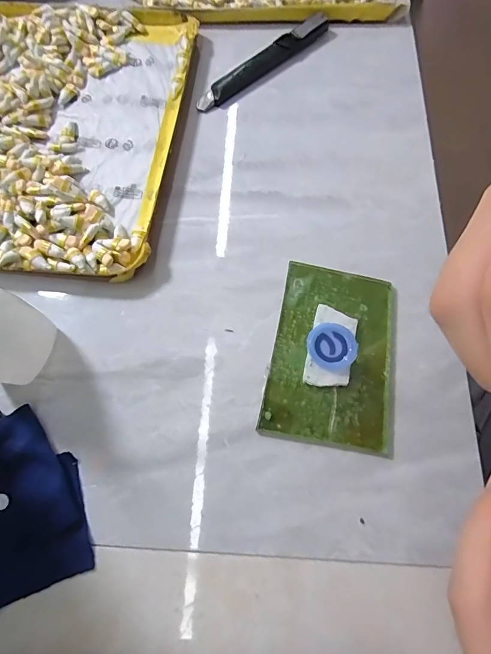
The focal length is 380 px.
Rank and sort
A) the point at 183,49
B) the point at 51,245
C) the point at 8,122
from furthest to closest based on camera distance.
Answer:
1. the point at 183,49
2. the point at 8,122
3. the point at 51,245

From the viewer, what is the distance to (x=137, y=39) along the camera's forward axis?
31.1cm

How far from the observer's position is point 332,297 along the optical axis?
0.229m

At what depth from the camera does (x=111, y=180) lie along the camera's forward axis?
0.265 meters

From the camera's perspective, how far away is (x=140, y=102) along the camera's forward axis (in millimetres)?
288

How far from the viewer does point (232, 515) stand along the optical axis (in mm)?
194

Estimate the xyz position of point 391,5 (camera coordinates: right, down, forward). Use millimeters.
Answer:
(118, -261, 307)

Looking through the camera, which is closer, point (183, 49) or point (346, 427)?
point (346, 427)

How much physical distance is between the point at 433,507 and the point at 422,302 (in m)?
0.114

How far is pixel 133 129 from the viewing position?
279mm

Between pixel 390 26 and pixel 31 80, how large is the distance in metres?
0.292

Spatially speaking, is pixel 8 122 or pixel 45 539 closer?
pixel 45 539

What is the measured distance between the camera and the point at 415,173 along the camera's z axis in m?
0.264

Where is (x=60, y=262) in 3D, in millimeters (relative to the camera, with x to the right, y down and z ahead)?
(-114, -40, 233)

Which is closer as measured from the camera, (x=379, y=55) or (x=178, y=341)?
(x=178, y=341)

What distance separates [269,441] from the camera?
0.673 feet

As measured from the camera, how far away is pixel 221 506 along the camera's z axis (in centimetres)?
19.5

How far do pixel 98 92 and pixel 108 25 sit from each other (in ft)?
0.213

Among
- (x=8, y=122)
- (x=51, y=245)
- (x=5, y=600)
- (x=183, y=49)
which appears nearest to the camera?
(x=5, y=600)

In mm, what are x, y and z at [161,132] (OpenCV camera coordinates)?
(-62, -144, 278)

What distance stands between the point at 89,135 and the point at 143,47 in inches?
3.86

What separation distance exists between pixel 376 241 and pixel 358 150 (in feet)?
0.250

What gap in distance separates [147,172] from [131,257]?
2.82 inches
